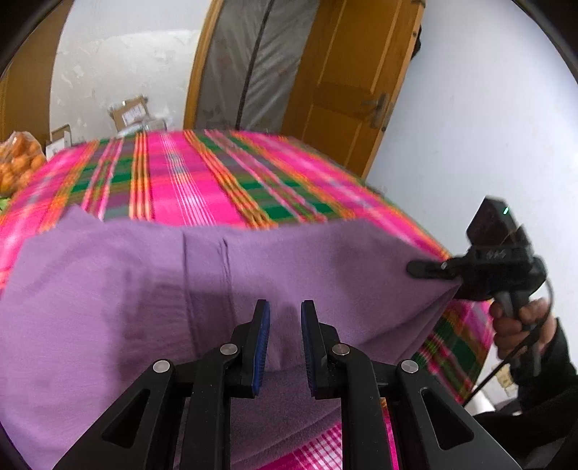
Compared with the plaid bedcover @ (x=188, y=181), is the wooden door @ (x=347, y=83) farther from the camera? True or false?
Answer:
True
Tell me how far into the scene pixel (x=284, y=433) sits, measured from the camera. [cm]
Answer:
I'd estimate 8.8 cm.
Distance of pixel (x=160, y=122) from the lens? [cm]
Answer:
About 87.7 cm from the camera.
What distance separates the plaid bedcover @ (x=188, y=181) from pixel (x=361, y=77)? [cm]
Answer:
Straight line: 113.7 cm.
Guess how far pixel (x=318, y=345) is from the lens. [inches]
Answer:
Roughly 3.3 in.
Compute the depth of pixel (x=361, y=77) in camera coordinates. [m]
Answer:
0.877 m or so.
